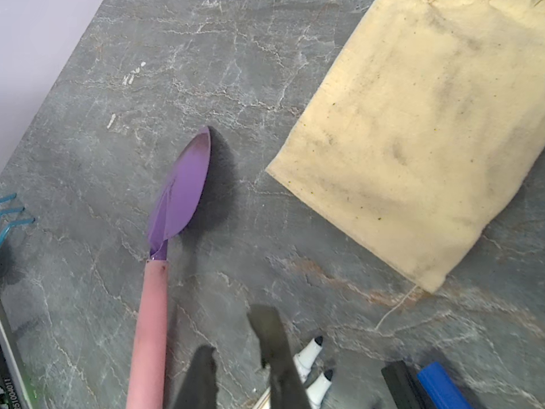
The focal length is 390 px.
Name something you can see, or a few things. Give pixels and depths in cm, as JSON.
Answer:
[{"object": "pink handle", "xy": [148, 346], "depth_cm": 28.2}]

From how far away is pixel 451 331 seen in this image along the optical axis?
0.723 ft

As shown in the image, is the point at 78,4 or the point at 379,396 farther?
the point at 78,4

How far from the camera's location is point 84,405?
0.331m

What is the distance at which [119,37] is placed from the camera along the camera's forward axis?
1.446 feet

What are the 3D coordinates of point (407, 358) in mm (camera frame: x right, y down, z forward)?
(71, 75, 227)

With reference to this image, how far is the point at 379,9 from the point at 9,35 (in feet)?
1.564

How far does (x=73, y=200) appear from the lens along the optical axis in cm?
40.6

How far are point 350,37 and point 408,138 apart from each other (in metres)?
0.088

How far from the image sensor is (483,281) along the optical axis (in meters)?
0.217

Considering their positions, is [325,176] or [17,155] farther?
[17,155]

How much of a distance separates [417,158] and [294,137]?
8.6cm

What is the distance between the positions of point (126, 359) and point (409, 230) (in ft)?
0.780

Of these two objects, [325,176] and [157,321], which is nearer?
[325,176]

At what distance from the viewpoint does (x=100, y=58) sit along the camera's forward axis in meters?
0.451

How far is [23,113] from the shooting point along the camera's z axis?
1.711 feet

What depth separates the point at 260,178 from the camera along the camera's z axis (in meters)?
0.296

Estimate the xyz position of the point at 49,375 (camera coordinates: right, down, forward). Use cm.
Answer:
(-20.5, 14.4, 36.0)
